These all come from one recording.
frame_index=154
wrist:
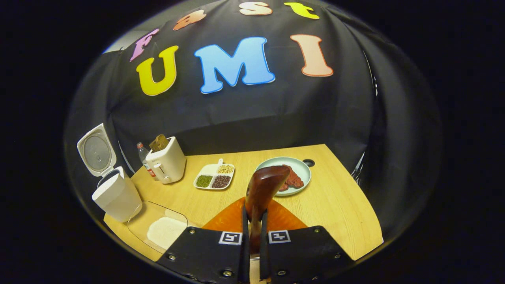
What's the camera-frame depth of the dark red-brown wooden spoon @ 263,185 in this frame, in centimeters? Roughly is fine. About 8 cm from the camera.
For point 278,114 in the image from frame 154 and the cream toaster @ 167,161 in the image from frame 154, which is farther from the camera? Point 278,114 in the image from frame 154 is the more distant one.
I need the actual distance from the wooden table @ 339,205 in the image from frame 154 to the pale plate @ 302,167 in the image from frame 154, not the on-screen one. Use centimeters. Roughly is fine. Just about 22 cm.
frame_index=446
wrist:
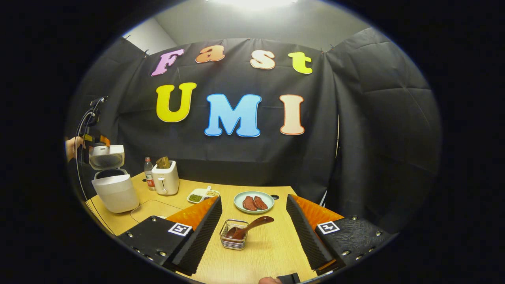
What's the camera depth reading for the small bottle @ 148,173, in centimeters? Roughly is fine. Depth: 50 cm.
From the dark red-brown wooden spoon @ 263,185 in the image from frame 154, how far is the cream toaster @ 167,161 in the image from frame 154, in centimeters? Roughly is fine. Roughly 50 cm in a straight line.
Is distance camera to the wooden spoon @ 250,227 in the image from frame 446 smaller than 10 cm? No.
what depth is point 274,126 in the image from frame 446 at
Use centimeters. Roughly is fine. About 79 cm.
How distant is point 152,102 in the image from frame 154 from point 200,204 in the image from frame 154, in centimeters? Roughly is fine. About 68 cm, straight-line.
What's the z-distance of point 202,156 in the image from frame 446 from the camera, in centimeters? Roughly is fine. I'd estimate 78 cm.
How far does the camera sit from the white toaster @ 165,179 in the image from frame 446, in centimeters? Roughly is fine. I'd estimate 51 cm.
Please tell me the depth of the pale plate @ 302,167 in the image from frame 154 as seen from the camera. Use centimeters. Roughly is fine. It's about 44 cm away.
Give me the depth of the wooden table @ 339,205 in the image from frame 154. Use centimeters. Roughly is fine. Its depth is about 26 cm.
